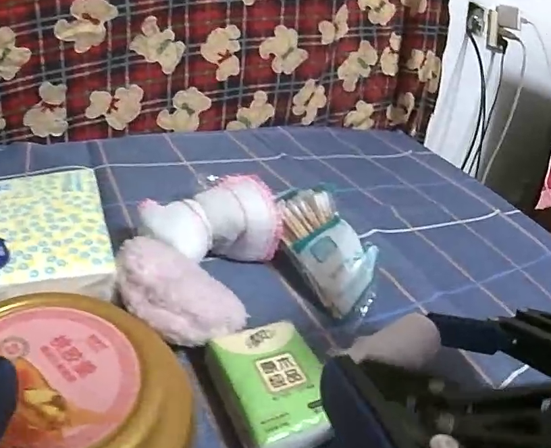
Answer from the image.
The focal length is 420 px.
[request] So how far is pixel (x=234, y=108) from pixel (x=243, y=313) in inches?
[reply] 16.7 inches.
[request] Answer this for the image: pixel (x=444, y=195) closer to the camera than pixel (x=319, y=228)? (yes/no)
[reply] No.
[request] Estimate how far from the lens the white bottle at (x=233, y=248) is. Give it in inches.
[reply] Not visible.
